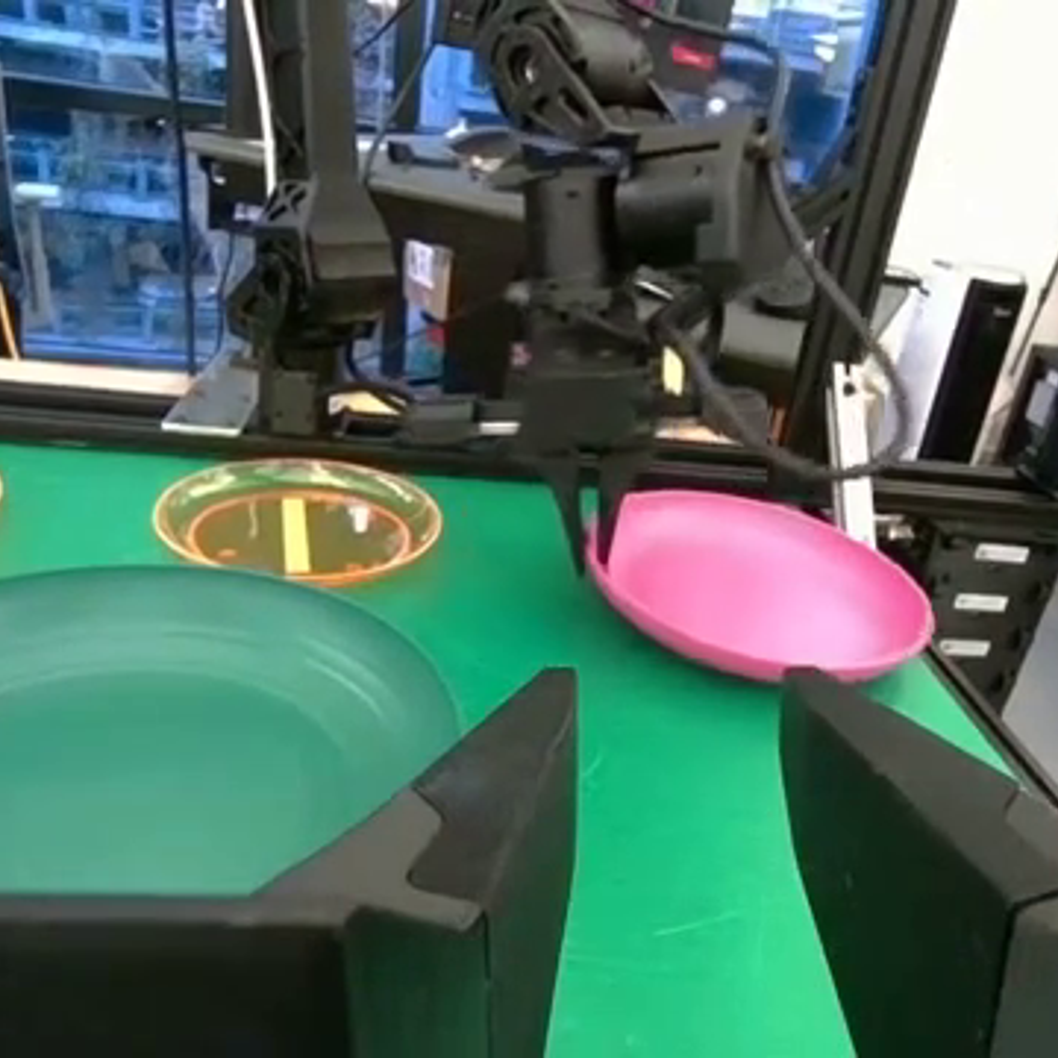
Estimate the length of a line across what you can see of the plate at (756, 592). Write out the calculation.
Real size ≈ 18.4 cm
Edge pixels: (589, 539), (927, 640)
Size in pixels = √((927 − 589)² + (640 − 539)²) = 353 px
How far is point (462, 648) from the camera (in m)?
0.465
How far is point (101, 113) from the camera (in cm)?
285.1
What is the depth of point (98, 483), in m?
0.562
